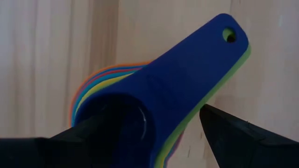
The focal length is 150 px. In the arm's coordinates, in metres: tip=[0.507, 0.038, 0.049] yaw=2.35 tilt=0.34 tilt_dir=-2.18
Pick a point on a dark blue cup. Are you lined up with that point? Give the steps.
Dark blue cup: pixel (187, 84)
Going straight down, the gripper lands at: (164, 111)
Offset right in the picture ≈ 0.013 m
Offset up in the picture ≈ 0.020 m
Picture right, in the arm's axes = (cos(yaw), sin(yaw)) = (cos(2.35), sin(2.35)) = (-0.703, 0.711)
Picture up, in the arm's axes = (-sin(yaw), cos(yaw)) = (-0.711, -0.703)
Move = offset right × picture right + offset up × picture up = 0.013 × (-0.703, 0.711) + 0.020 × (-0.711, -0.703) = (-0.023, -0.005) m
Goal = tip + move = (0.507, 0.038) + (-0.023, -0.005) = (0.484, 0.033) m
Length of the move = √((-0.023)² + (-0.005)²) = 0.024 m
Lined up (within 0.02 m)? 0.024 ≥ 0.02, so no
